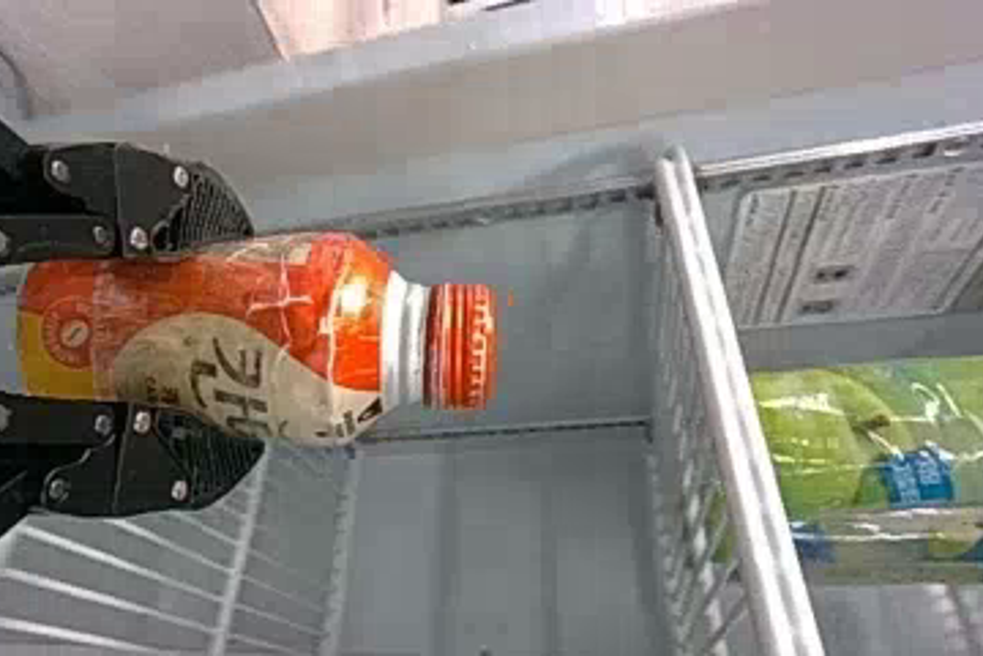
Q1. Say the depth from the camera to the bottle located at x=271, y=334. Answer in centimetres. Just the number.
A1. 13.5

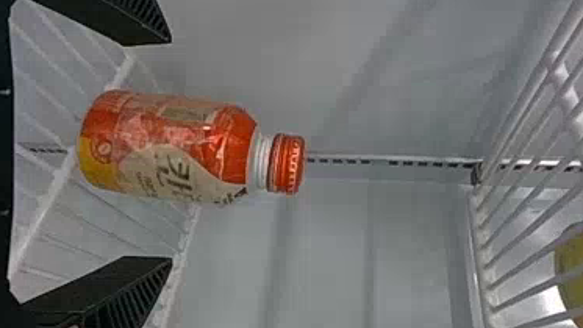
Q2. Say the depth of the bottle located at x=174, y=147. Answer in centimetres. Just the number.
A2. 18.6

